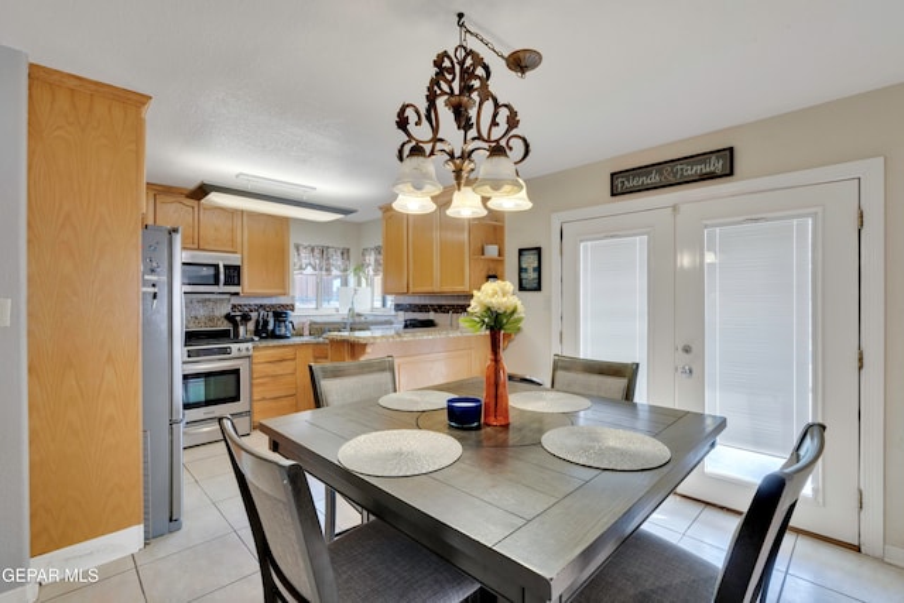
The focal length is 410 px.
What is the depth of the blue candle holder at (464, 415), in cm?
154.3
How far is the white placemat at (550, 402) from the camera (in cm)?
189.6
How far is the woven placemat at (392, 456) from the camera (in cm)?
130.0
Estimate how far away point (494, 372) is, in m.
1.592
